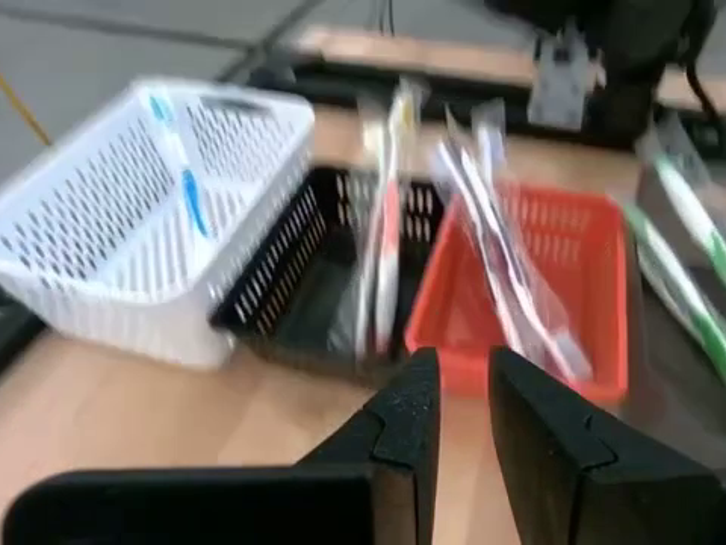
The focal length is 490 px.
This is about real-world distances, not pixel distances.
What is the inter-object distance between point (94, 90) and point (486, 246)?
2.620 meters

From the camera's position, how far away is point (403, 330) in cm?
32.5

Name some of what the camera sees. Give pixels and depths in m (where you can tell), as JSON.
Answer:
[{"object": "black bin", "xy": [307, 273], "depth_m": 0.360}, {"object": "white mesh basket", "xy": [126, 220]}, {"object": "orange-red bin", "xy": [590, 276], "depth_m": 0.329}]

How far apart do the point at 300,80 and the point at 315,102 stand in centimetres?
3.1

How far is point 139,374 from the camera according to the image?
322mm

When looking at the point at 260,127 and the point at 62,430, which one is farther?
the point at 260,127

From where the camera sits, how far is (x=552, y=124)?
43.9 centimetres

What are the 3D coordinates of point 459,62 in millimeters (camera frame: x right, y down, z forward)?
(111, -242, 558)

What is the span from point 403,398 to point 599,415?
3.0 cm

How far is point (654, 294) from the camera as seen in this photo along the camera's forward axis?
0.320 metres

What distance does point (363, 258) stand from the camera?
320mm

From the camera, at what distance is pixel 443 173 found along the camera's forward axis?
1.068 feet

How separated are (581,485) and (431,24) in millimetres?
2859

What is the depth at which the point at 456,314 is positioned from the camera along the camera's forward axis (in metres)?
0.326

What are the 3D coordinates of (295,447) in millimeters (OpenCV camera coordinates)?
(-37, 99, 281)

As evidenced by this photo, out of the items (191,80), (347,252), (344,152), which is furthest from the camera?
(191,80)

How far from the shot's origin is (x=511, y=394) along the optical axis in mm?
84

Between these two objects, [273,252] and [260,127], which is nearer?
[273,252]
